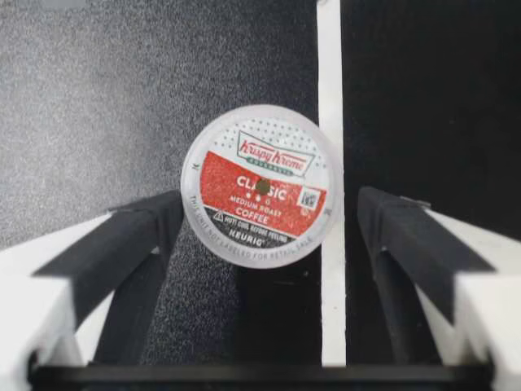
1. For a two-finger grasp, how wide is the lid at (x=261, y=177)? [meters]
~0.049 meters
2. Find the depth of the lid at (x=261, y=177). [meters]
~0.162 meters
